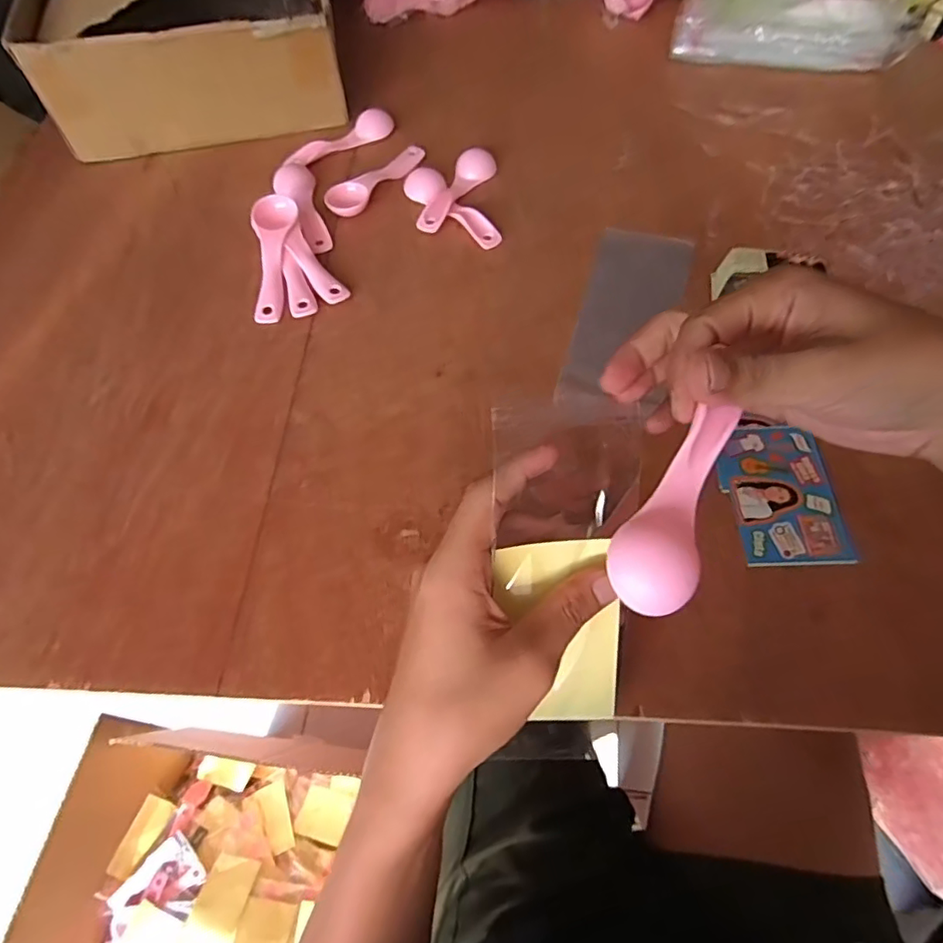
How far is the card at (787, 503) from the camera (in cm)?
34.2
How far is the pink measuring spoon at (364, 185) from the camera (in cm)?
49.6
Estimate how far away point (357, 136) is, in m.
0.533
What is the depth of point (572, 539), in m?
0.253
